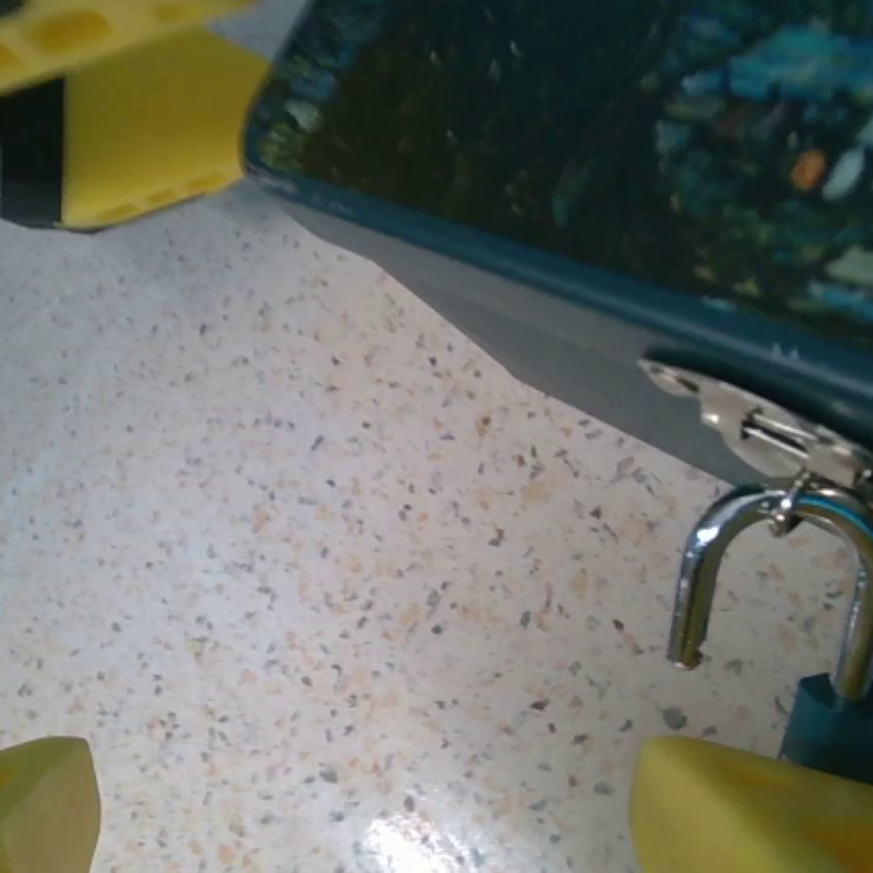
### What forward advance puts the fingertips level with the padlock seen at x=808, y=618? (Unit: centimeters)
2.7

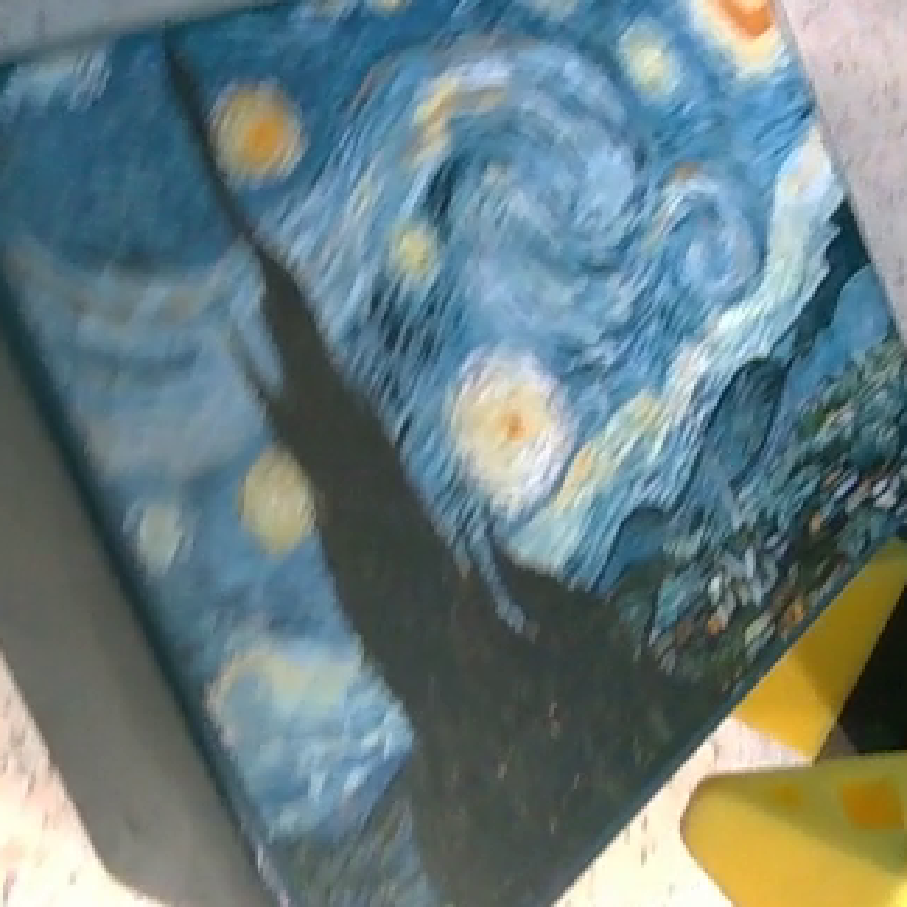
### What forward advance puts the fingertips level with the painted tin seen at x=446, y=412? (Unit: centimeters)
6.4

